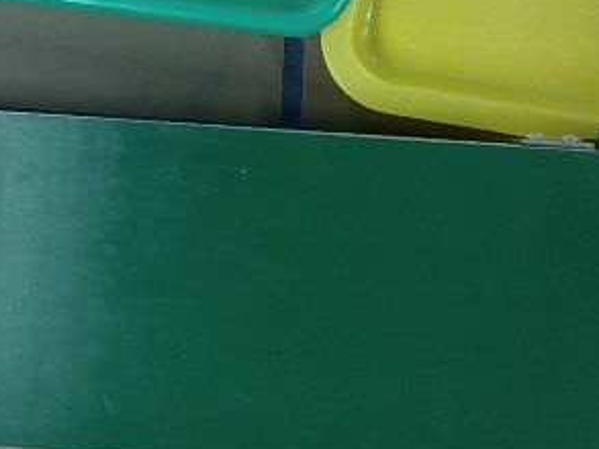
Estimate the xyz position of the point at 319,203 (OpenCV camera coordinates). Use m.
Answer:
(0.008, -0.009, 0.411)

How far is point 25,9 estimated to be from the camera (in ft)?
1.517

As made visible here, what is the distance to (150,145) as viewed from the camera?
405 mm

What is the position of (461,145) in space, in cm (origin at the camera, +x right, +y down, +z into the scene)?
(6.8, -3.3, 41.2)

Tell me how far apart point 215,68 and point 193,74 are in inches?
0.46

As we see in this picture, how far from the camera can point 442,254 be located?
416 mm

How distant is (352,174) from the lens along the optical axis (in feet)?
1.348

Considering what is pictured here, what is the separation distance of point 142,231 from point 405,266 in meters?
0.114

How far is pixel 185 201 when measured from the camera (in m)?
0.408

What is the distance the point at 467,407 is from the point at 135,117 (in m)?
0.208

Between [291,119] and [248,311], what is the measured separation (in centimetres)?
11.1

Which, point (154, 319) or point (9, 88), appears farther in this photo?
point (9, 88)

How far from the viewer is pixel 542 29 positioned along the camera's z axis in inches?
18.74

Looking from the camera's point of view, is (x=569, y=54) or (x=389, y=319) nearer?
(x=389, y=319)

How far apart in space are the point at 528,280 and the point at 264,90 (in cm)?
15.5

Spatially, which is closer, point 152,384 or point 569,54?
point 152,384

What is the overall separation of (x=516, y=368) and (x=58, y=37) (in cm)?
26.6

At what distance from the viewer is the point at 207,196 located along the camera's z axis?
0.408 metres

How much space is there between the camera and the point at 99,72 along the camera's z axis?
0.468m

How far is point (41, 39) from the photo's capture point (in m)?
0.465

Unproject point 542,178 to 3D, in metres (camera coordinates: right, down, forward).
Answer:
(0.102, -0.020, 0.415)
